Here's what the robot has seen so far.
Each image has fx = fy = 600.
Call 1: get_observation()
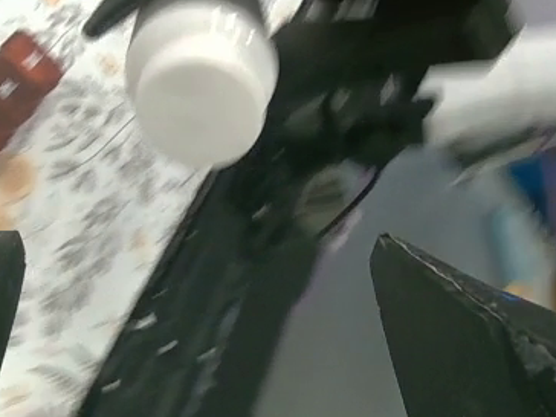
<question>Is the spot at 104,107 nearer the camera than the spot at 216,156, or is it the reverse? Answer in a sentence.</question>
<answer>The spot at 216,156 is in front.</answer>
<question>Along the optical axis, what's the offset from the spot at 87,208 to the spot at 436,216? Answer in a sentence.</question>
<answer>The spot at 436,216 is 36.8 centimetres farther back.</answer>
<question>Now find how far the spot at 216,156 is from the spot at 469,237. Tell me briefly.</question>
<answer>Looks like 67.8 centimetres.</answer>
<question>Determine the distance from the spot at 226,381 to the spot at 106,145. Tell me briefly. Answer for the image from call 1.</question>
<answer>Best guess: 19.1 centimetres.</answer>
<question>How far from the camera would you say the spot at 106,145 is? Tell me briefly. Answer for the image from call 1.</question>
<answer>About 40.7 centimetres from the camera.</answer>
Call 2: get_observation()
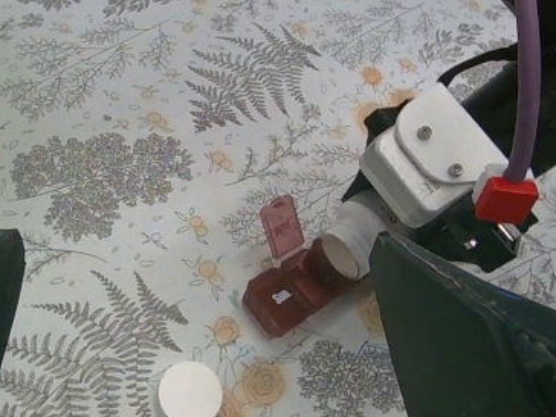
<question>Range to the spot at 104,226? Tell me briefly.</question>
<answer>Depth: 40.1 centimetres.</answer>
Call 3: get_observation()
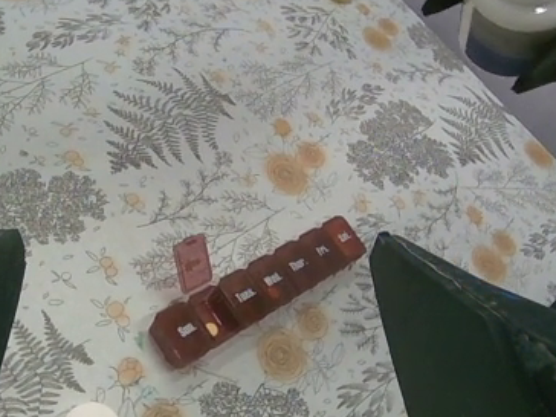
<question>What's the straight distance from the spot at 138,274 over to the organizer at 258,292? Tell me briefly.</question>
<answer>Just about 9.0 centimetres.</answer>
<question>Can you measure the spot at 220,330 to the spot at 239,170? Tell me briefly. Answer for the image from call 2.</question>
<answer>Best guess: 12.8 centimetres.</answer>
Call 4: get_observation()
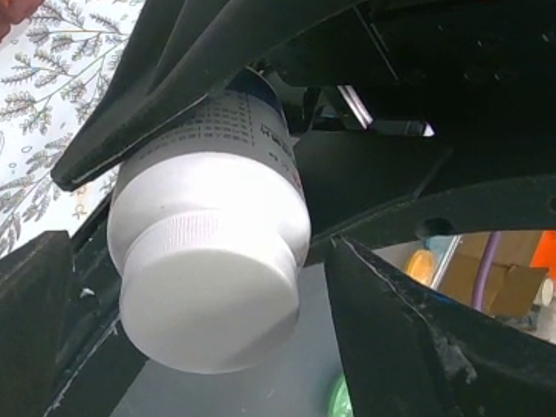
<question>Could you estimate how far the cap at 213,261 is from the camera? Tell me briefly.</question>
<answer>About 12.0 centimetres.</answer>
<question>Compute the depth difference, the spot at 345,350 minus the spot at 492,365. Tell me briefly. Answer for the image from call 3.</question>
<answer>38.7 centimetres farther.</answer>
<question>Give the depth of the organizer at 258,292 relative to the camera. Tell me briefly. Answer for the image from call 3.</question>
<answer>44.6 centimetres or so.</answer>
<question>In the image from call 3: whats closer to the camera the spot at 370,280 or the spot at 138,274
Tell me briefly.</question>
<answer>The spot at 138,274.</answer>
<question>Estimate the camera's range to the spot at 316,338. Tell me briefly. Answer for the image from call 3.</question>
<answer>Looks like 47.6 centimetres.</answer>
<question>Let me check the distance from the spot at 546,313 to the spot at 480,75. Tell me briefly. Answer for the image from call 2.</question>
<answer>Approximately 54.1 centimetres.</answer>
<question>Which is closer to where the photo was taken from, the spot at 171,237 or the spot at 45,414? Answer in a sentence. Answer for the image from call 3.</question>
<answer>The spot at 45,414 is nearer the lens.</answer>
